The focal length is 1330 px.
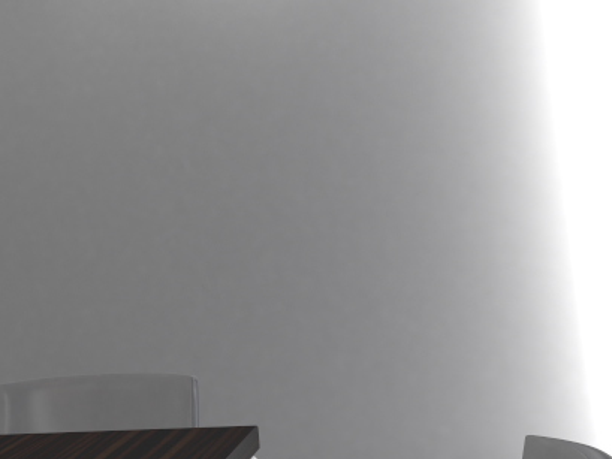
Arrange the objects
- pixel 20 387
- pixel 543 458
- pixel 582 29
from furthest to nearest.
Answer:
pixel 582 29
pixel 20 387
pixel 543 458

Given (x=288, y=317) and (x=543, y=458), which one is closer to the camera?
(x=543, y=458)

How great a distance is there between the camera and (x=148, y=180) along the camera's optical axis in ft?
16.9

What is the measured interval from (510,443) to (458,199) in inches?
35.6

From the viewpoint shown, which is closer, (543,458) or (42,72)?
(543,458)

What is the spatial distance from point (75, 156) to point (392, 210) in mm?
1263

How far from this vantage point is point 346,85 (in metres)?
5.02

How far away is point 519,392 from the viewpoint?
500 centimetres

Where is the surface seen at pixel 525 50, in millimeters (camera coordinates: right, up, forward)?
(809, 663, 4917)

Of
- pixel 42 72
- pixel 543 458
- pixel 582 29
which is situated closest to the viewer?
pixel 543 458

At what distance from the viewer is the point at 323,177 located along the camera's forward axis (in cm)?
506

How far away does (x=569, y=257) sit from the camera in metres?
4.94

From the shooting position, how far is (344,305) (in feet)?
16.6

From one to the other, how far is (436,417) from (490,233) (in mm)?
710

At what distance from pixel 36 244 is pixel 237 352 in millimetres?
905

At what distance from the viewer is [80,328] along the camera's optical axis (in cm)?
523

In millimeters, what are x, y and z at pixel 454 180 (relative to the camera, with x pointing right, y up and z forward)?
(548, 186, 4987)

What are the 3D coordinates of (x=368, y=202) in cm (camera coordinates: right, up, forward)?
(23, 10, 504)

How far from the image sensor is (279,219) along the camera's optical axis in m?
5.09

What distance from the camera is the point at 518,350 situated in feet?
16.4

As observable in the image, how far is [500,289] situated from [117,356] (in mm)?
1493

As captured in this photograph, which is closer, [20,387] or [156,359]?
[20,387]

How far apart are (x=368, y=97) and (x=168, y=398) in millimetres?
2051
